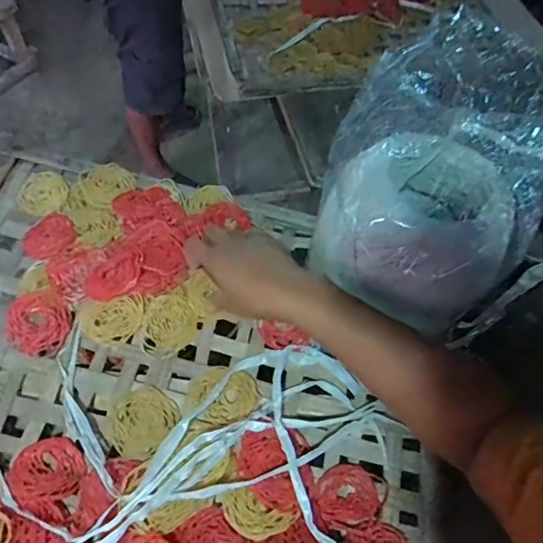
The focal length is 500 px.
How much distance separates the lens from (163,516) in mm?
434

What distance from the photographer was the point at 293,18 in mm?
1115

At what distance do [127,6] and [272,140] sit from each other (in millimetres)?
685

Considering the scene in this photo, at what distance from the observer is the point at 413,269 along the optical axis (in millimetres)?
434

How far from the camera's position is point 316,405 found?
1.736ft

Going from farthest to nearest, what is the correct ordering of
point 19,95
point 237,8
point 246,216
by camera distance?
1. point 19,95
2. point 237,8
3. point 246,216

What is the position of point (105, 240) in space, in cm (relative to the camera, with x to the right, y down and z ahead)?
(-19.9, -3.6, 60.1)

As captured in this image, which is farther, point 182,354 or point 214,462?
point 182,354

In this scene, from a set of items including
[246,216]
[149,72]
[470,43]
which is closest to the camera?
[470,43]

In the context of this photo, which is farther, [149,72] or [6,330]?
[149,72]

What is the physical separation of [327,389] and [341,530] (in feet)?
0.443

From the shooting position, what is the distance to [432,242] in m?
0.412

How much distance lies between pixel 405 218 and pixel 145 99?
1325mm

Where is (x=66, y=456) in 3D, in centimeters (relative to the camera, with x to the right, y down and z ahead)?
(-19.6, 17.8, 47.2)

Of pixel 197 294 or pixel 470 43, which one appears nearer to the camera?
pixel 470 43

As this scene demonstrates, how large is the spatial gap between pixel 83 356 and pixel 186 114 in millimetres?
1184

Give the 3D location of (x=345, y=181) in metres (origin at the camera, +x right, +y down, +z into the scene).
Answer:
(0.064, -0.077, 0.439)

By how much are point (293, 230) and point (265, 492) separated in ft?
1.081

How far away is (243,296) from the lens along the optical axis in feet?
1.580

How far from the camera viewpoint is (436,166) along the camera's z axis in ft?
1.601

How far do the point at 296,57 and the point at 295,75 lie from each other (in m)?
0.053

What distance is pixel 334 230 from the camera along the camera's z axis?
46.5cm

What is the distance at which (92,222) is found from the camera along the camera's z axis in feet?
2.020
